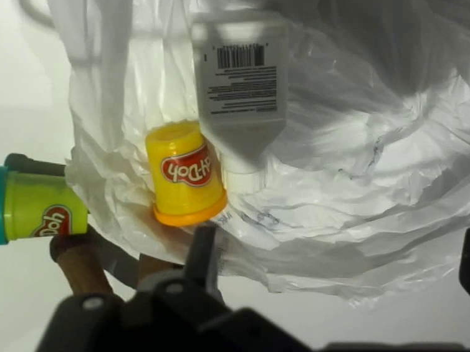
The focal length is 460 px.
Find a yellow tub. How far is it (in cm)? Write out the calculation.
Location: (184, 172)
Endpoints: (152, 178), (220, 169)
Size in pixels = √((220 − 152)² + (178 − 169)²) = 69 px
Real size ≈ 4.5 cm
Distance = focal length × real size / size in pixels = 460 × 4.5 / 69 = 30.0 cm
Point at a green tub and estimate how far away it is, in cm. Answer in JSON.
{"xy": [32, 203], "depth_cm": 28.0}
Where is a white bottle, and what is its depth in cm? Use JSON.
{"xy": [240, 91], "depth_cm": 27.2}
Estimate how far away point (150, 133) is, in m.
0.302
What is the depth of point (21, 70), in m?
0.283
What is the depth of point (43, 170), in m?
0.314
